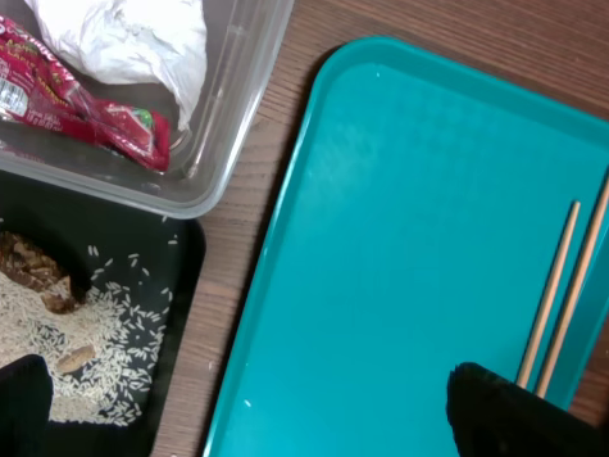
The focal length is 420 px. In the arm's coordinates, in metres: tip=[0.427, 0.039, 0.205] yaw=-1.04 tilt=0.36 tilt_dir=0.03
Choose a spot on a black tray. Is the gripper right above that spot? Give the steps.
Black tray: pixel (176, 261)
Where the gripper would land: (199, 238)
Offset right in the picture ≈ -0.016 m
Offset up in the picture ≈ -0.016 m
Picture right, in the arm's axes = (cos(yaw), sin(yaw)) = (cos(-1.04), sin(-1.04)) = (0.506, -0.862)
Picture up, in the arm's axes = (-sin(yaw), cos(yaw)) = (0.862, 0.506)
Move = offset right · picture right + offset up · picture up = -0.016 · (0.506, -0.862) + (-0.016) · (0.862, 0.506) = (-0.022, 0.006) m
Target = tip + move = (0.427, 0.039) + (-0.022, 0.006) = (0.405, 0.045) m
Distance to move = √((-0.022)² + 0.006²) = 0.023 m
Lined up (within 0.02 m)? 0.023 ≥ 0.02, so no
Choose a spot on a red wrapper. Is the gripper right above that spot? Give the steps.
Red wrapper: pixel (59, 103)
Where the gripper would land: (199, 238)
Offset right in the picture ≈ -0.079 m
Offset up in the picture ≈ 0.085 m
Picture right, in the arm's axes = (cos(yaw), sin(yaw)) = (cos(-1.04), sin(-1.04)) = (0.506, -0.862)
Picture up, in the arm's axes = (-sin(yaw), cos(yaw)) = (0.862, 0.506)
Move = offset right · picture right + offset up · picture up = -0.079 · (0.506, -0.862) + 0.085 · (0.862, 0.506) = (0.033, 0.111) m
Target = tip + move = (0.427, 0.039) + (0.033, 0.111) = (0.460, 0.150) m
Distance to move = √(0.033² + 0.111²) = 0.116 m
Lined up (within 0.02 m)? 0.116 ≥ 0.02, so no
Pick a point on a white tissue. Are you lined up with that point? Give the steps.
White tissue: pixel (135, 36)
Where the gripper would land: (199, 238)
Offset right in the picture ≈ -0.037 m
Offset up in the picture ≈ 0.124 m
Picture right, in the arm's axes = (cos(yaw), sin(yaw)) = (cos(-1.04), sin(-1.04)) = (0.506, -0.862)
Picture up, in the arm's axes = (-sin(yaw), cos(yaw)) = (0.862, 0.506)
Move = offset right · picture right + offset up · picture up = -0.037 · (0.506, -0.862) + 0.124 · (0.862, 0.506) = (0.088, 0.095) m
Target = tip + move = (0.427, 0.039) + (0.088, 0.095) = (0.515, 0.134) m
Distance to move = √(0.088² + 0.095²) = 0.129 m
Lined up (within 0.02 m)? 0.129 ≥ 0.02, so no
